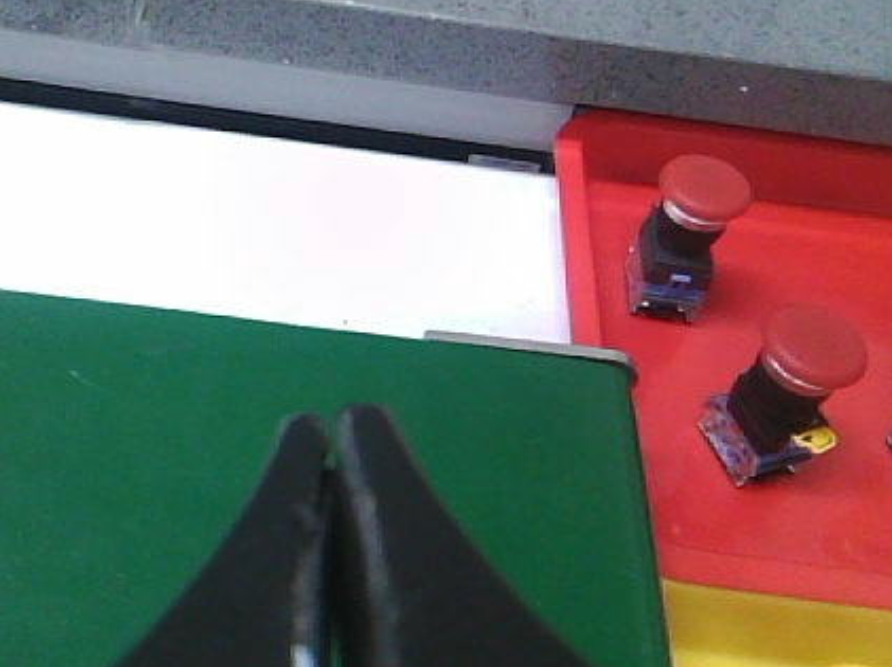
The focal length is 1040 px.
Query: Which way and how far, horizontally and vertically, to line the fingers up with the yellow tray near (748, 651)? Give it in centimeters. No need to be exact. Positive means left and up.
Result: [-15, -21]
Query: how much to nudge the hand left or right for the round red-capped push button near (814, 354)
Give it in centimeters. No need to be exact. Use signs: + is left.
Result: -17
Query: Forward gap along the gripper's pointing direction between gripper tips and the yellow tray? Give it in centimeters. No need to be exact.
Result: 20
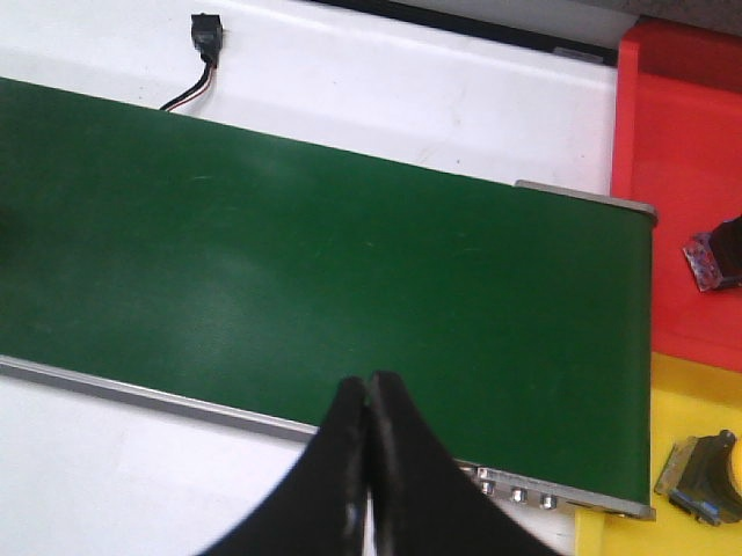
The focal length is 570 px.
Query: Which way and how far, horizontally and vertically, to line the fingers up with the red tray near (678, 112)? Give it in centimeters. No need to be exact. Use signs: + is left and up.
Result: [-22, 3]
Query: how much to nudge the hand left or right for the yellow tray near (697, 399)
Give it in centimeters. No need to be exact. Count left as positive.
Result: -19
Query: Forward gap along the gripper's pointing direction between gripper tips and the red tray near (678, 112)? Give it in centimeters. No need to be exact.
Result: 34
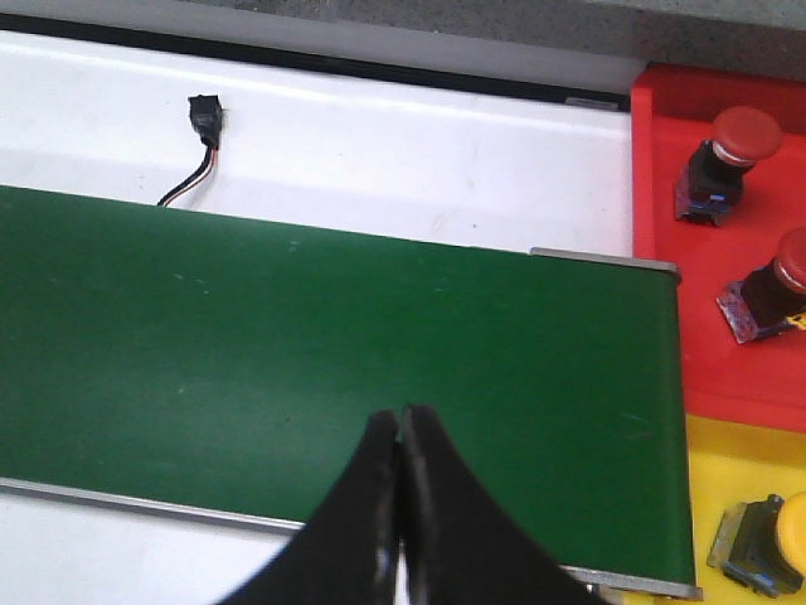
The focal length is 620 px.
Query: Which way and how far, horizontally and vertically, to line the fingers up with the yellow button near (790, 528)? Give it in centimeters. No need to be exact. Use signs: + is left and up.
Result: [-16, -11]
Query: how much to nudge the hand left or right for the round red-capped push button near (746, 131)
Give it in centimeters. No need to be exact. Positive means left.
Result: -19
Query: Forward gap along the gripper's pointing direction between gripper tips and the yellow button near (790, 528)? Give it in centimeters. No need to be exact.
Result: 11
